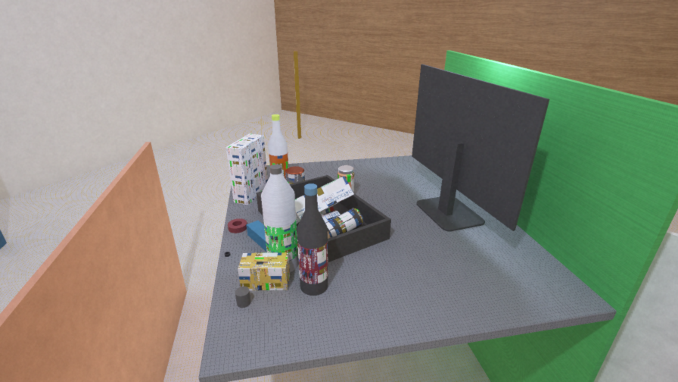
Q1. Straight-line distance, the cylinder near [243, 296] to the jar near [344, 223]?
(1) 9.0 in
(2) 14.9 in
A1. 2

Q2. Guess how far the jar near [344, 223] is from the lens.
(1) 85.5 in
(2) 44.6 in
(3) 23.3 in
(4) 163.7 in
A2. 2

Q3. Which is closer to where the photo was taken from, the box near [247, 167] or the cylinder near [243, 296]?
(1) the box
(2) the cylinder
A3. 2

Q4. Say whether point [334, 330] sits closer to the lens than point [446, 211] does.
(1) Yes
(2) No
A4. 1

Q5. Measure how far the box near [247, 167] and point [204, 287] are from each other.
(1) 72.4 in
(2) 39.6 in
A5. 2

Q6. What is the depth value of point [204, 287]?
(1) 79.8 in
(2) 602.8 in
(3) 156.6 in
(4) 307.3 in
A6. 1

